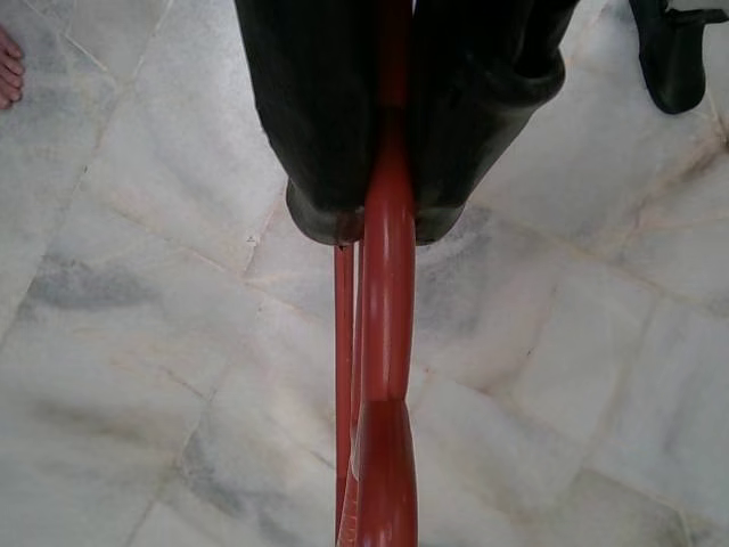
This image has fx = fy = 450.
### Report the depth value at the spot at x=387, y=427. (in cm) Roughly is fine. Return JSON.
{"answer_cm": 6}

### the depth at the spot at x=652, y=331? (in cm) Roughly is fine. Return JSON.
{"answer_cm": 64}

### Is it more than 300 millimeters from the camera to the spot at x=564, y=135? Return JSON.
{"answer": true}

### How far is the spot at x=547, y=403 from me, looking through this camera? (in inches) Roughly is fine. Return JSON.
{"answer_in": 26}

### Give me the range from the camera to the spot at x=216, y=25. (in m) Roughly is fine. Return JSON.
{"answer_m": 0.62}

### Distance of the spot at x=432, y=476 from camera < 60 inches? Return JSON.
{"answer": true}

